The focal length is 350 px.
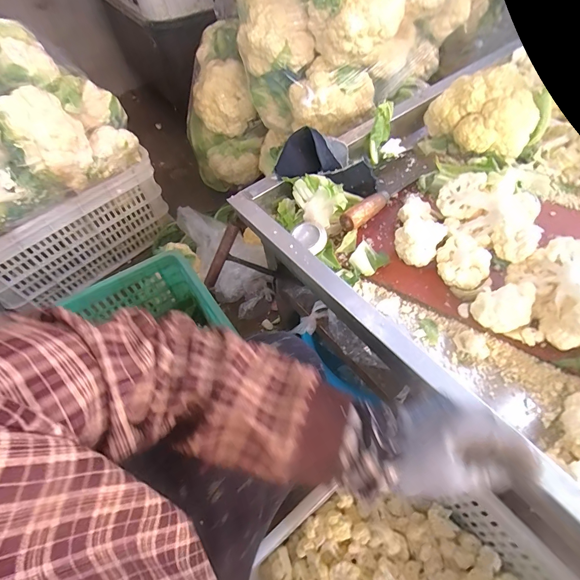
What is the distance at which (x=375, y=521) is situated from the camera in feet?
1.984

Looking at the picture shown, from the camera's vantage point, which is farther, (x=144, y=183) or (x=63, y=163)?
(x=144, y=183)

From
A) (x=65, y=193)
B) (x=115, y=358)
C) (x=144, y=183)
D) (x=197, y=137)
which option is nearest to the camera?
(x=115, y=358)

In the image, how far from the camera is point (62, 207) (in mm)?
820

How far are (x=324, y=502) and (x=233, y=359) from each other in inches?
18.31

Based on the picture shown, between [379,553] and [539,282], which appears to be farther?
[379,553]

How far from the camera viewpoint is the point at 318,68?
722 millimetres

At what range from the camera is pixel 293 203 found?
0.604 metres

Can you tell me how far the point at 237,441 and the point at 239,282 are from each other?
2.141 ft

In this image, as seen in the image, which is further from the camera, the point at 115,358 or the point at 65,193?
the point at 65,193

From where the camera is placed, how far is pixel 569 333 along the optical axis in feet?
1.349

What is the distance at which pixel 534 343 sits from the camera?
444 millimetres

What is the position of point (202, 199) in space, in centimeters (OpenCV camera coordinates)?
(-30.6, -31.4, 121.7)

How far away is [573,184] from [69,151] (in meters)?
0.958

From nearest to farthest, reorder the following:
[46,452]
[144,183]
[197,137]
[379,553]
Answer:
[46,452] < [379,553] < [144,183] < [197,137]

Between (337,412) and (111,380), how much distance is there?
16.7 cm

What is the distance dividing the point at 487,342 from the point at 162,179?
1131mm

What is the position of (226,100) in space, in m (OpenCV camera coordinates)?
(-0.162, -0.482, 0.889)

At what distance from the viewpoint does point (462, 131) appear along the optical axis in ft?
2.021

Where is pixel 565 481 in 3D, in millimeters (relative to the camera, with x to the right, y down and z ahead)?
(260, 182, 331)

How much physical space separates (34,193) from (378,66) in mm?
756

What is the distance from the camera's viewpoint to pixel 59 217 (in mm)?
836

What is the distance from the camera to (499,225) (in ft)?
1.580
